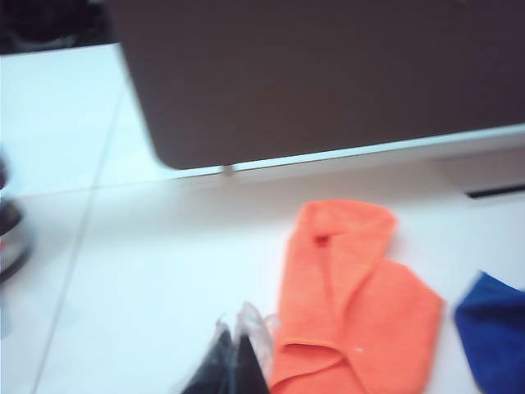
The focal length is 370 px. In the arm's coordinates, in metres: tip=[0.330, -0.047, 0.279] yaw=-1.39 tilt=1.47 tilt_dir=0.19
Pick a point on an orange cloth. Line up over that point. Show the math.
Orange cloth: pixel (353, 303)
Going straight down, the gripper lands: below the picture
Offset right in the picture ≈ 0.075 m
Offset up in the picture ≈ 0.189 m
Picture right, in the arm's axes = (cos(yaw), sin(yaw)) = (cos(-1.39), sin(-1.39)) = (0.180, -0.984)
Picture up, in the arm's axes = (-sin(yaw), cos(yaw)) = (0.984, 0.180)
Move = offset right × picture right + offset up × picture up = 0.075 × (0.180, -0.984) + 0.189 × (0.984, 0.180) = (0.199, -0.040) m
Goal = tip + move = (0.330, -0.047) + (0.199, -0.040) = (0.529, -0.087) m
Distance to move = √(0.199² + (-0.040)²) = 0.203 m
Lined up already (within 0.02 m)? 0.203 ≥ 0.02, so no
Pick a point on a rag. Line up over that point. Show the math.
Rag: pixel (491, 328)
Going straight down, the gripper lands: below the picture
Offset right in the picture ≈ 0.203 m
Offset up in the picture ≈ 0.168 m
Picture right, in the arm's axes = (cos(yaw), sin(yaw)) = (cos(-1.39), sin(-1.39)) = (0.180, -0.984)
Picture up, in the arm's axes = (-sin(yaw), cos(yaw)) = (0.984, 0.180)
Move = offset right × picture right + offset up × picture up = 0.203 × (0.180, -0.984) + 0.168 × (0.984, 0.180) = (0.202, -0.170) m
Goal = tip + move = (0.330, -0.047) + (0.202, -0.170) = (0.532, -0.217) m
Distance to move = √(0.202² + (-0.170)²) = 0.264 m
Lined up already (within 0.02 m)? 0.264 ≥ 0.02, so no
